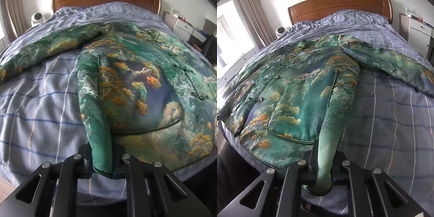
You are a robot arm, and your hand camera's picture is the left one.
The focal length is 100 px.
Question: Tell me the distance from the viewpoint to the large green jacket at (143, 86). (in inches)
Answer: around 6.0 inches

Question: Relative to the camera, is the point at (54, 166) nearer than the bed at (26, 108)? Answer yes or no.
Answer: yes

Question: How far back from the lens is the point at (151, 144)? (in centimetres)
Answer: around 11.9 centimetres

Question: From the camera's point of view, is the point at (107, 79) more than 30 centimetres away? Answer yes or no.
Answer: no

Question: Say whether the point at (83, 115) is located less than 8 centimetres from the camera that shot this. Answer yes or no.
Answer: no

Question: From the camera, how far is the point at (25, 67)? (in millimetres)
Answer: around 188 millimetres

